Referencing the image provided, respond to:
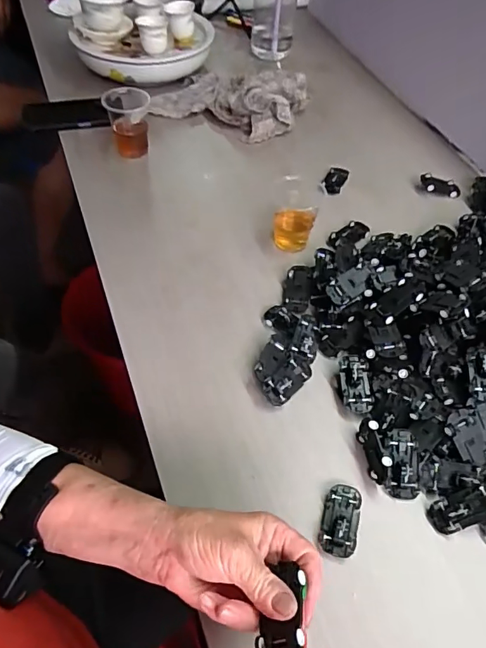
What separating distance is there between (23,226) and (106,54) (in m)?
0.42

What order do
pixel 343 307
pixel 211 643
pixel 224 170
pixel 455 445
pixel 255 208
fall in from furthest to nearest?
pixel 224 170
pixel 255 208
pixel 343 307
pixel 455 445
pixel 211 643

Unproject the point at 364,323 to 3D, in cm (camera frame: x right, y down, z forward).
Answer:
(13.4, 0.3, 50.9)

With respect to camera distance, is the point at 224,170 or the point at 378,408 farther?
the point at 224,170

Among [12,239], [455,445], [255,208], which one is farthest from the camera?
[12,239]

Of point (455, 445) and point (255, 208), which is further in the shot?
point (255, 208)

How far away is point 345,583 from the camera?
1.160ft

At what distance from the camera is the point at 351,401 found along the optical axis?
464 millimetres

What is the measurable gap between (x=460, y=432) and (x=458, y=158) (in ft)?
1.73

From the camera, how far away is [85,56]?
0.84 metres

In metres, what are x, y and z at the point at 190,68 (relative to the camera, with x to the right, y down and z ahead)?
(-0.088, -0.424, 0.868)

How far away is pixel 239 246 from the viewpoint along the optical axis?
2.056 feet

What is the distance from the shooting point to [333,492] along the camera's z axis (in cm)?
40.3

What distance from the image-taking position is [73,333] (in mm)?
929

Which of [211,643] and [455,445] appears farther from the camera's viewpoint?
[455,445]

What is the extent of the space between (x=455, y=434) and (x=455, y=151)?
54.2 centimetres

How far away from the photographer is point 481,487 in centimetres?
39.5

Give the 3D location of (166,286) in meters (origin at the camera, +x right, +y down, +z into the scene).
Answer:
(-0.093, -0.040, 0.579)

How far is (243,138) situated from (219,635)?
2.317 feet

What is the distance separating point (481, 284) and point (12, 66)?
3.982 ft

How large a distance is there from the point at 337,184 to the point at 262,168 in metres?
0.11

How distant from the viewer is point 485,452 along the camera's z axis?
427 millimetres

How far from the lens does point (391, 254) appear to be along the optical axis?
542mm
